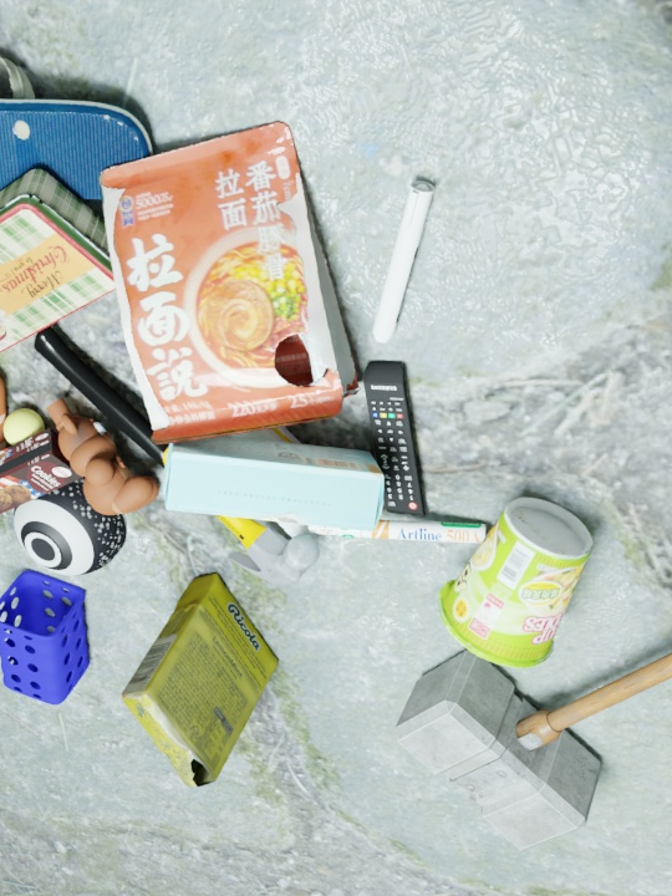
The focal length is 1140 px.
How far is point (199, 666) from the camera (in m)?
1.072
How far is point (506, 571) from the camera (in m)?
0.855
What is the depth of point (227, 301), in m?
0.853
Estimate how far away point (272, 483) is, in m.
0.906
